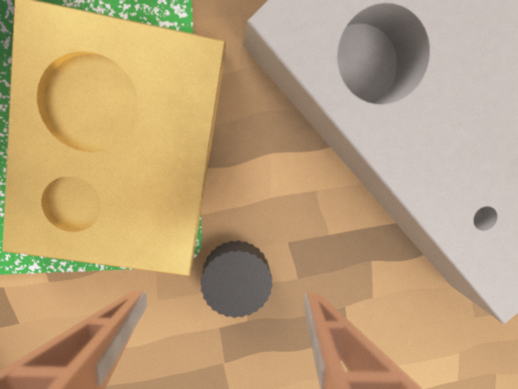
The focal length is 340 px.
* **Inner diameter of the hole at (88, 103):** 0.034 m
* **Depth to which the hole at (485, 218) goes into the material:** 0.007 m
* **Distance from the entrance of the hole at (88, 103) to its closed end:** 0.005 m
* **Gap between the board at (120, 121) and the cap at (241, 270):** 0.005 m
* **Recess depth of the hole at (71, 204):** 0.005 m
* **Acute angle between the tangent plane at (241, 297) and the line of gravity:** 90 deg
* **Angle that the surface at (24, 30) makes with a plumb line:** 90 deg
